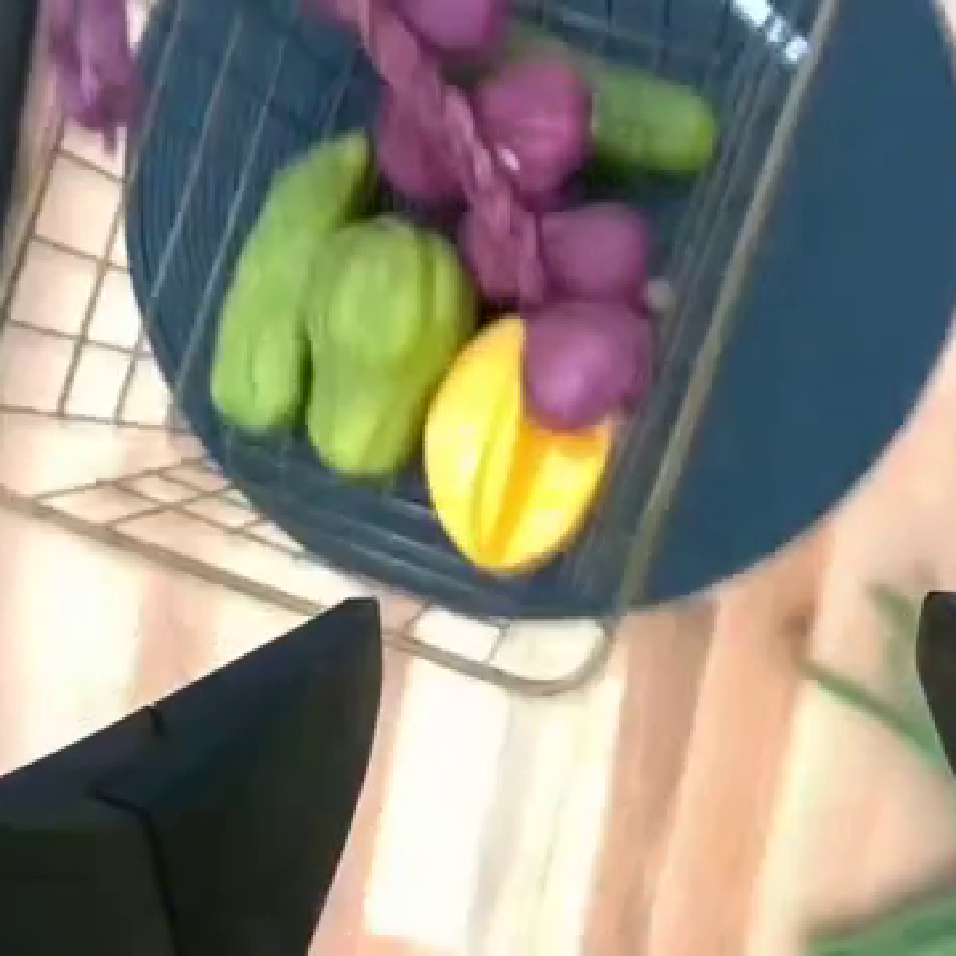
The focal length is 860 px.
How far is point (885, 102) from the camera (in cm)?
37.3
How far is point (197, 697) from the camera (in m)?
0.077
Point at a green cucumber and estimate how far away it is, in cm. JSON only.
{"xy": [641, 120], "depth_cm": 34.6}
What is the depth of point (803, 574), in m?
0.384
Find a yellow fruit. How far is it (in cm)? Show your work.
Location: (505, 466)
Opposite edges: (442, 379), (574, 531)
Apparent size = √((574 - 442)² + (531 - 379)²) = 201 px
True size ≈ 7.9 cm
Distance = focal length · true size / apparent size = 860 · 7.9 / 201 = 33.8 cm
